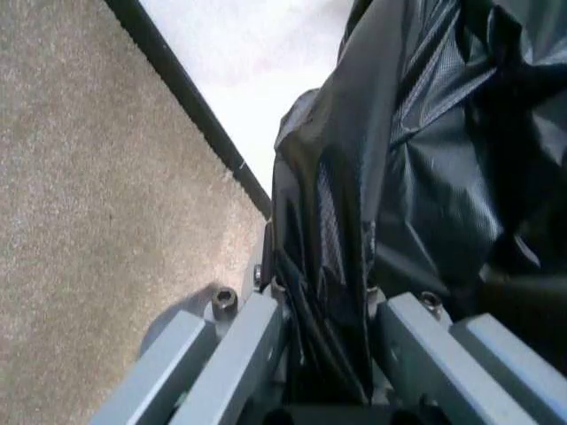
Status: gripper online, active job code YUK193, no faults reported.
Q: What's the distance from my viewpoint to point x=121, y=224? Measure in m. Answer in a sentence.
A: The estimated depth of point x=121, y=224 from the camera is 0.446 m.
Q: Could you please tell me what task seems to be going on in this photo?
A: Gripping a black plastic bag
Q: Say which is more distant from the camera: point x=252, y=57 or point x=156, y=70. Answer in a sentence.
A: Of the pair point x=252, y=57 and point x=156, y=70, the one farther out is point x=156, y=70.
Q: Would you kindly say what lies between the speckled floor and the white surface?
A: A dark strip
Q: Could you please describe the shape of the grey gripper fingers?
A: Long and rectangular
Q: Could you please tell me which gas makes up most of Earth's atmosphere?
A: Nitrogen
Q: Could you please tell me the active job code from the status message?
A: YUK193
Q: At what distance from the camera does the dark baseboard @ x=190, y=98 appear? Measure in m. Answer in a sentence.
A: The dark baseboard @ x=190, y=98 lies at roughly 0.516 m from the camera.
